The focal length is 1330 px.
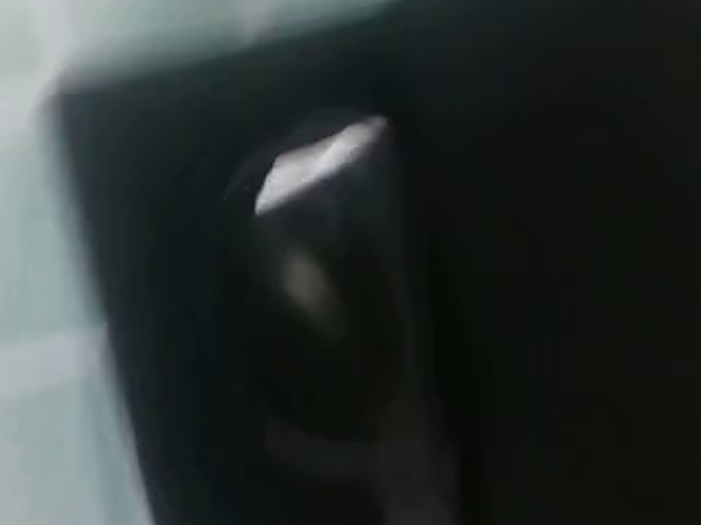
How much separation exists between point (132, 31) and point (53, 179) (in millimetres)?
36

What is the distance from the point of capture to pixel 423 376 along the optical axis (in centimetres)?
25.3

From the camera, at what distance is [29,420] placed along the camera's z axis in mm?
281

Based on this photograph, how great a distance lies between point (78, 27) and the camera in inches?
11.21

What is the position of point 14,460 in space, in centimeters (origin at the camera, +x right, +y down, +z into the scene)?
(-7.1, 4.2, 28.0)

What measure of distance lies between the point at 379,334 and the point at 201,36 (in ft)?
0.259

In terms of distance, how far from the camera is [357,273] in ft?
0.829

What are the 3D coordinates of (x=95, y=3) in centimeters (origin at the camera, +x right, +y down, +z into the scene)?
(-5.4, -5.5, 28.5)

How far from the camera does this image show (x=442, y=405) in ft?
0.828

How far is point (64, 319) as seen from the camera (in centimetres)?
28.2

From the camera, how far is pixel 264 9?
0.934 feet

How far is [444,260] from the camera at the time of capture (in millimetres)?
253

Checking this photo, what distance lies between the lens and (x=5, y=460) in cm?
28.0

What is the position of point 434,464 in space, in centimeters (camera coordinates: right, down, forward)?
(1.6, 3.9, 25.2)
